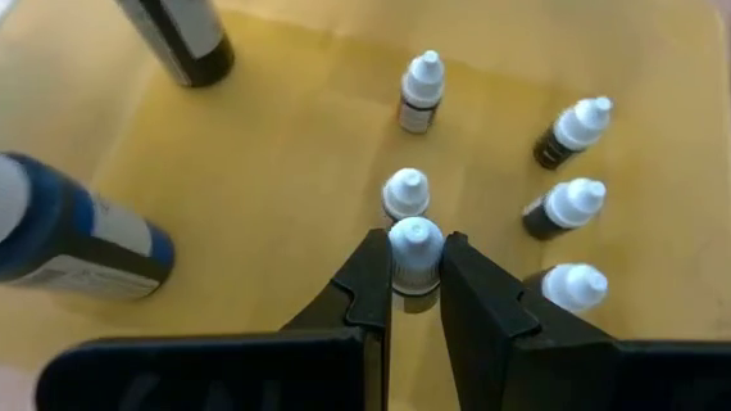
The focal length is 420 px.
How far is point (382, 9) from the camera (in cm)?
24.6
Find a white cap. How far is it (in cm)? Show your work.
Pixel: (416, 236)
Opposite edges: (416, 217), (416, 294)
Apparent size = 294 - 217 = 77 px
Real size ≈ 1.9 cm
Depth = focal length × real size / apparent size = 420 × 1.9 / 77 = 10.4 cm
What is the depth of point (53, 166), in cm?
19.9
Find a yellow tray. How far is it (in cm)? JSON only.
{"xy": [253, 159], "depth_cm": 20.7}
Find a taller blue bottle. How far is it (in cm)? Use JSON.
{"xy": [62, 242], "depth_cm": 11.6}
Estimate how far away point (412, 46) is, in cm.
23.8
